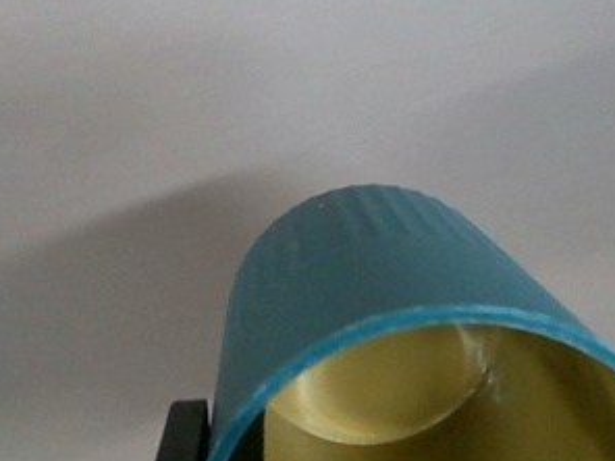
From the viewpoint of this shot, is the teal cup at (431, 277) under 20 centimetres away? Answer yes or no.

Yes.

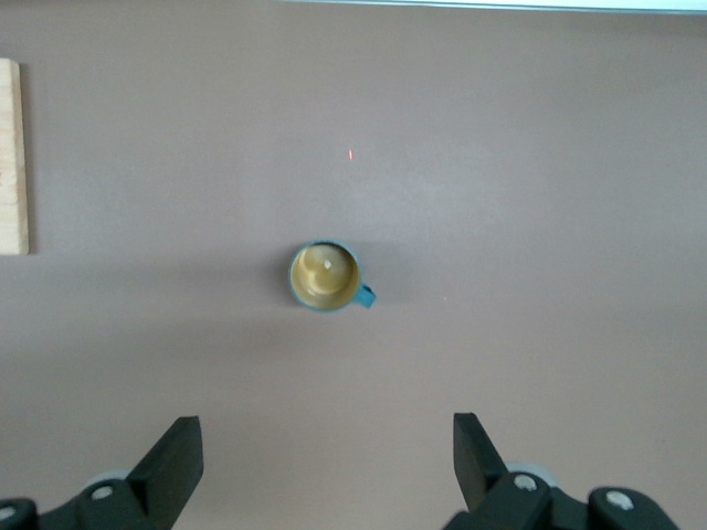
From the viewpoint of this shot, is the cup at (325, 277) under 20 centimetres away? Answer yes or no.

No.

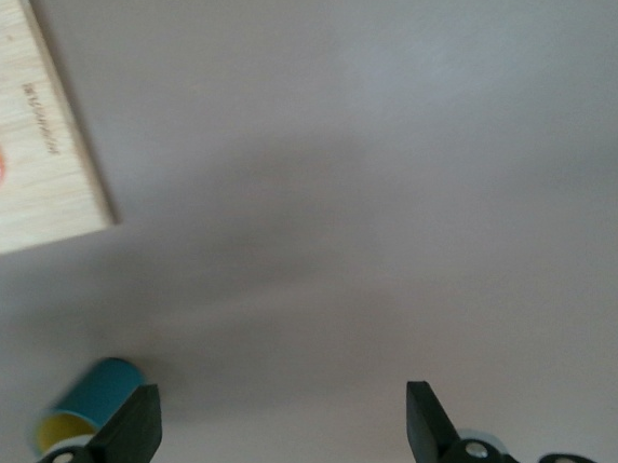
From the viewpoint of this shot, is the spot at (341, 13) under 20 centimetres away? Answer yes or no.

No.

